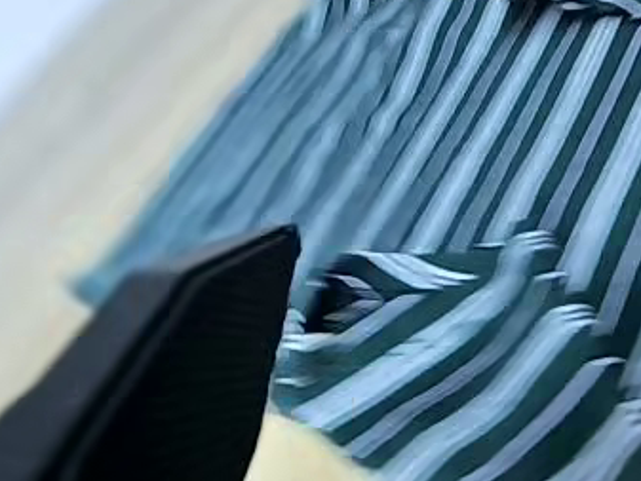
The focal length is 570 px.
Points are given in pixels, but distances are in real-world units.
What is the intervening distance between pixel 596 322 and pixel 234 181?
9.24 inches

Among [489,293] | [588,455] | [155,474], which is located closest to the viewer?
[155,474]

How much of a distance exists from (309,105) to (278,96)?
0.04m

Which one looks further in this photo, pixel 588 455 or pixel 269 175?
pixel 269 175

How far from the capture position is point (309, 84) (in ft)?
1.19

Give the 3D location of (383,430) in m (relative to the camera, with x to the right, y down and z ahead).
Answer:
(0.021, 0.063, 0.192)

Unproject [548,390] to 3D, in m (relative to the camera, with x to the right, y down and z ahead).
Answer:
(0.067, 0.045, 0.164)

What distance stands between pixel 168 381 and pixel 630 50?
8.96 inches

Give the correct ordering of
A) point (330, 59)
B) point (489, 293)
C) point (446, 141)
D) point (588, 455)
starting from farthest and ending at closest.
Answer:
point (330, 59)
point (446, 141)
point (489, 293)
point (588, 455)

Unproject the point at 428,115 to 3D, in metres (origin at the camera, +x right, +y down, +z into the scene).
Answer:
(0.053, -0.062, 0.275)

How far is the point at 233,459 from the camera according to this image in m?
0.08

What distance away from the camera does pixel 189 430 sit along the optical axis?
0.07 meters

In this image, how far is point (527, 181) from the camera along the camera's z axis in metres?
0.22

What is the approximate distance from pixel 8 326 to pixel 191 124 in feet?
0.57

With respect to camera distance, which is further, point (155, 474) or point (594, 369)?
point (594, 369)

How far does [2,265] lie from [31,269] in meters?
0.05

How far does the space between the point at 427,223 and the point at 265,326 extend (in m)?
0.16

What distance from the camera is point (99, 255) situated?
395 mm

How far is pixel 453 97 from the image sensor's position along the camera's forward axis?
10.67 inches

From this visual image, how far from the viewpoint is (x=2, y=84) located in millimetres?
758

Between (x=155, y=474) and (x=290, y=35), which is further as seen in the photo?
(x=290, y=35)

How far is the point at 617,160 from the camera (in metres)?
0.19

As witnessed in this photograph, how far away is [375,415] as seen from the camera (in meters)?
0.20
